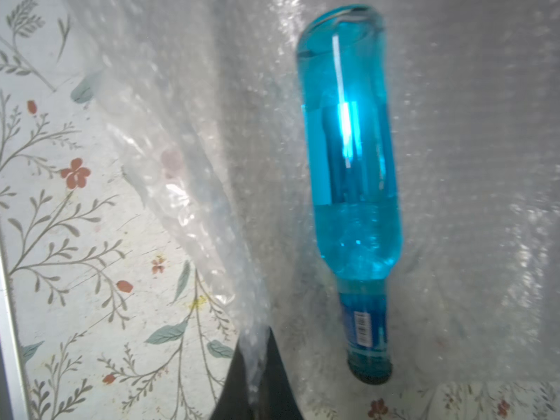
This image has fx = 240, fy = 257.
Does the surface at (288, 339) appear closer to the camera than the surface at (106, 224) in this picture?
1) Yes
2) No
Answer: 2
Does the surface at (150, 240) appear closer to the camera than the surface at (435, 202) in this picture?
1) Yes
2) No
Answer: 1
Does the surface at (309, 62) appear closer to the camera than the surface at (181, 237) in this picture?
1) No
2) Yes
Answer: 2
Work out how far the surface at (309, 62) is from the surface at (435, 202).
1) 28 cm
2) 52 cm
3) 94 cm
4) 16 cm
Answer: 4
